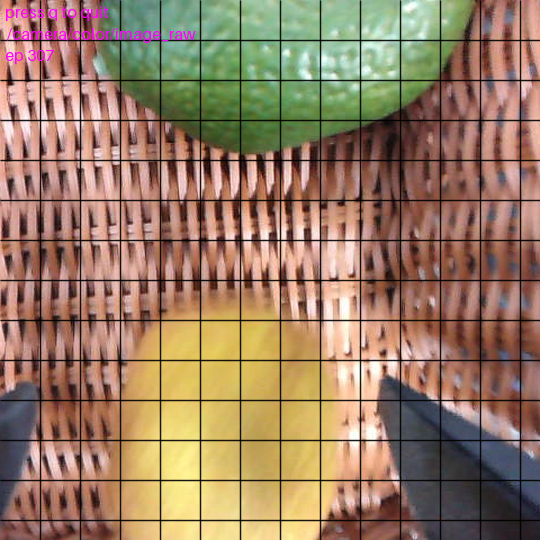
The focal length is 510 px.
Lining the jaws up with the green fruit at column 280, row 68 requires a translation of 0.014 m right and 0.073 m up.
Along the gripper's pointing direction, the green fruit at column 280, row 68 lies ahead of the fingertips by 0.010 m.
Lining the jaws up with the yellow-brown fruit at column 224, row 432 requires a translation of 0.002 m right and 0.002 m down.
